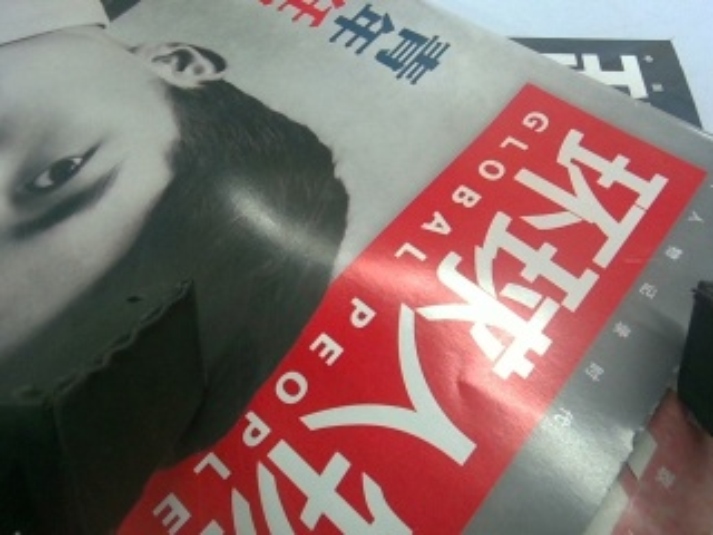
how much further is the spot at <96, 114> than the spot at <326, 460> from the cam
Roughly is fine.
roughly 4 centimetres
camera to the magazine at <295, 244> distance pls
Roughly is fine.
roughly 10 centimetres
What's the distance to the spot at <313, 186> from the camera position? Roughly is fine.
roughly 10 centimetres
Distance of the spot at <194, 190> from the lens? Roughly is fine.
roughly 11 centimetres
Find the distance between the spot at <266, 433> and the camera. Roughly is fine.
roughly 8 centimetres
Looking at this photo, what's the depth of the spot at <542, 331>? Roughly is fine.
roughly 9 centimetres
